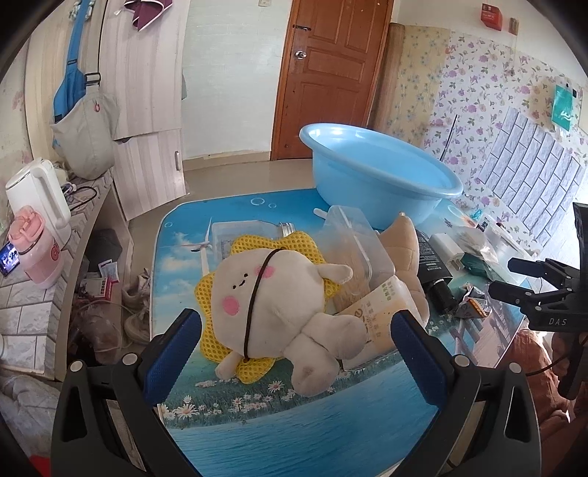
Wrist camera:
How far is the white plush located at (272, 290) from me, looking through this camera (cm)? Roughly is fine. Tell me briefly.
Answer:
12 centimeters from the camera.
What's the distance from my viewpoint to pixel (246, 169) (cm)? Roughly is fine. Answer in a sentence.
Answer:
Its depth is about 153 centimeters.
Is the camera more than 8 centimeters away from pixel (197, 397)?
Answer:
Yes
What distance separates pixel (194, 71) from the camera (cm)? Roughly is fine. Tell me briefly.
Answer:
About 99 centimeters from the camera.
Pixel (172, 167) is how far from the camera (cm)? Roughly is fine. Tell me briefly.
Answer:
Depth: 88 centimeters.
